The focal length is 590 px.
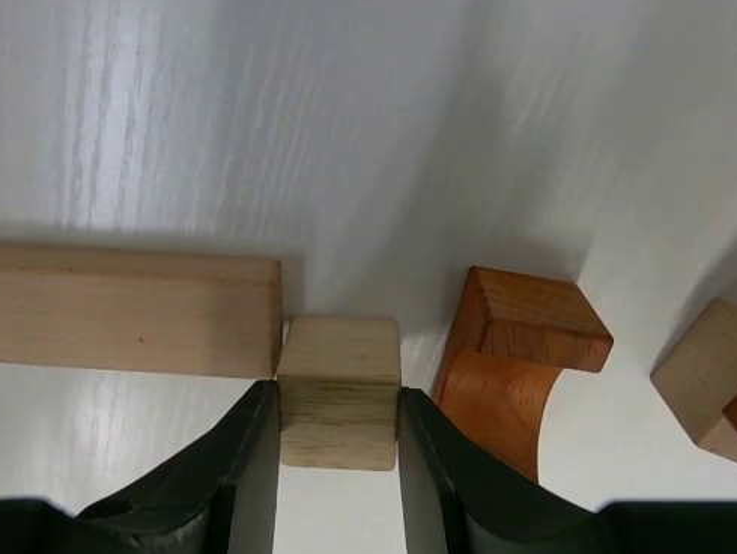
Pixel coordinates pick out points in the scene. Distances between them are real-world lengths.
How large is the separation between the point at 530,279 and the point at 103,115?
11.3cm

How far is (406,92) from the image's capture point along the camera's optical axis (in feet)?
0.456

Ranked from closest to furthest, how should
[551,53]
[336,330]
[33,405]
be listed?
1. [551,53]
2. [336,330]
3. [33,405]

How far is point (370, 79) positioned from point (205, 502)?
0.328ft

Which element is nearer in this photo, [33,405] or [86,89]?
[86,89]

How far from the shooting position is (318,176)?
14.7cm

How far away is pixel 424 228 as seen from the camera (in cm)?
15.2

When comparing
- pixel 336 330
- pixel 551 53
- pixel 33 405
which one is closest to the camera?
pixel 551 53

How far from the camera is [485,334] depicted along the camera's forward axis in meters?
0.132

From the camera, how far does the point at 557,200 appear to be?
0.489ft

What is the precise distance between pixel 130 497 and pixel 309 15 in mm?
105

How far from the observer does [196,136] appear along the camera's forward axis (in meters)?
0.143

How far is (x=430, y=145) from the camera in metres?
0.144

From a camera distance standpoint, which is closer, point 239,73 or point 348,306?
point 239,73

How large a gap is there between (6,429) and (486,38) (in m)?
0.181

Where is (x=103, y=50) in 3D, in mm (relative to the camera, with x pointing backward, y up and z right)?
(-136, 52, -61)

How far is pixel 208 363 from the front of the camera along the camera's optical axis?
15.4 cm

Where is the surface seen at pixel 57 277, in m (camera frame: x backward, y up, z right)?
(-0.144, 0.000, -0.077)

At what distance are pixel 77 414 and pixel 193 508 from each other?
0.423 feet

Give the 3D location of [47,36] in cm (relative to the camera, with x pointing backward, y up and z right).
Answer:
(-13.5, 5.5, -7.3)

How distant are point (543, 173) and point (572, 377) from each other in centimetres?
6.1

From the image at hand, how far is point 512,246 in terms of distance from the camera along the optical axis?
154mm
